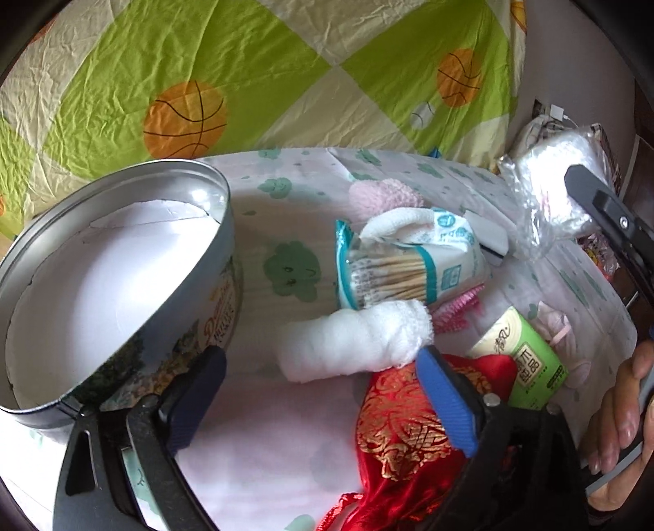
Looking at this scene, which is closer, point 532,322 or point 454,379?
point 454,379

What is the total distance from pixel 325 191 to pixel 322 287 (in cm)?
16.3

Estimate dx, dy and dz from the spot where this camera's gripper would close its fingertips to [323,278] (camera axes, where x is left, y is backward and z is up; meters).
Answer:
(-0.003, -0.061, 0.035)

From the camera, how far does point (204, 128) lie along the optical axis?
324mm

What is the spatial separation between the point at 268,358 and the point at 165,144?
39.5cm

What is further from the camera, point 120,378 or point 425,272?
point 425,272

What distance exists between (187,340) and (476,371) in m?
0.141

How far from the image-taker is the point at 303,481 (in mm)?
92

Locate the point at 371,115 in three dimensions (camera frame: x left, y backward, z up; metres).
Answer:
(-0.102, -0.406, 0.320)

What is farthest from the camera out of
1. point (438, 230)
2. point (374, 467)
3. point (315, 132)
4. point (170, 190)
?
point (315, 132)

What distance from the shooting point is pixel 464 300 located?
0.515ft

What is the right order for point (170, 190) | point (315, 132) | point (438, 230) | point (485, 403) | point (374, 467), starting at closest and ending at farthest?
point (485, 403)
point (374, 467)
point (438, 230)
point (170, 190)
point (315, 132)

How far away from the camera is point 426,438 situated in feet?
0.277

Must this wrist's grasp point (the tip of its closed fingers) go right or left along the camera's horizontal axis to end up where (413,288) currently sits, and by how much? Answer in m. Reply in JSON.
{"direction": "right", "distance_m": 0.054}

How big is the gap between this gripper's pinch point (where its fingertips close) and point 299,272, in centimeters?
7.7

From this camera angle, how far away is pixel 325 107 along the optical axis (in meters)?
0.371

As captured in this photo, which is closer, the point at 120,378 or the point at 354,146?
the point at 120,378

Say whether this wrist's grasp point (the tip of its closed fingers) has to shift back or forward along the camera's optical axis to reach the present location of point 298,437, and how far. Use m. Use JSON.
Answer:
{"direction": "back", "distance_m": 0.021}

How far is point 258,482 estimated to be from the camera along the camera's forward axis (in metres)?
0.089

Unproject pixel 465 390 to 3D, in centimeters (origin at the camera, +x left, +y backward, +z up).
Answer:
(-5.2, -7.1, -3.9)

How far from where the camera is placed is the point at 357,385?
0.133 metres

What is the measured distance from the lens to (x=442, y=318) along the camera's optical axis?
153mm

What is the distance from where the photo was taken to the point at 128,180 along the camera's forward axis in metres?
0.205

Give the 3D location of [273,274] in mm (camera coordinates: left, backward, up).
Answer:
(36, -191, 4)

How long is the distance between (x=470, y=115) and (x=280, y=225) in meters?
0.552

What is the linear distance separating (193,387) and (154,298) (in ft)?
0.378

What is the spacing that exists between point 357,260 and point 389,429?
0.086 m
